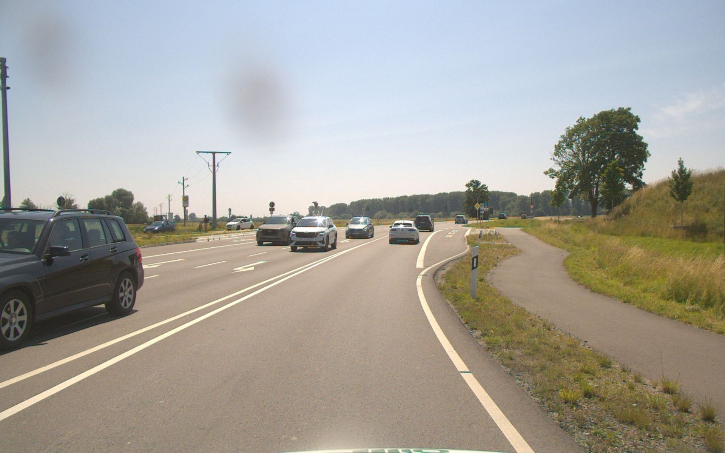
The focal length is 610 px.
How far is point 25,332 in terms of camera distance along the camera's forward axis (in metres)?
7.50

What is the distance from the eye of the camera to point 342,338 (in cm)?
816

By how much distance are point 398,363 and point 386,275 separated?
11.1 meters

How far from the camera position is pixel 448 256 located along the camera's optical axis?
27373 millimetres

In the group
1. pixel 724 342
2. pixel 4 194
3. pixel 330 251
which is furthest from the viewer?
pixel 4 194

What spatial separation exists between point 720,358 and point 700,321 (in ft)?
10.4

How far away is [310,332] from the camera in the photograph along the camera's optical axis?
28.6ft

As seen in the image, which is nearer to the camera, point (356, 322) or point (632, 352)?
point (632, 352)

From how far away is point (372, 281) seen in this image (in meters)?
16.1

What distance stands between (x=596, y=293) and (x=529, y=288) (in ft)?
5.41

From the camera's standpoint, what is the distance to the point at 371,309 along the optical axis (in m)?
10.9

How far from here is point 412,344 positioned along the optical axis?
7842mm

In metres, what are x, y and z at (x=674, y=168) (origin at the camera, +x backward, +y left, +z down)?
(-49.46, -24.79, -4.19)

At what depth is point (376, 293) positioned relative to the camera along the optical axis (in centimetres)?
1337

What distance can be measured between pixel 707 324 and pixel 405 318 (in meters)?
5.32

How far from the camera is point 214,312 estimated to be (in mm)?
10388

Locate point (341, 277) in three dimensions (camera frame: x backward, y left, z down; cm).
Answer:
(-1704, 75, 145)

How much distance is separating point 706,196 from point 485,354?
51115 millimetres

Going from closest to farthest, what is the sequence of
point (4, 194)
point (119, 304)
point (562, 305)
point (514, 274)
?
point (119, 304) < point (562, 305) < point (514, 274) < point (4, 194)

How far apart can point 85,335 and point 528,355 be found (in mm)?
5849

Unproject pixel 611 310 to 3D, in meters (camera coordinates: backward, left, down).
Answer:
(-12.28, -4.90, 1.69)
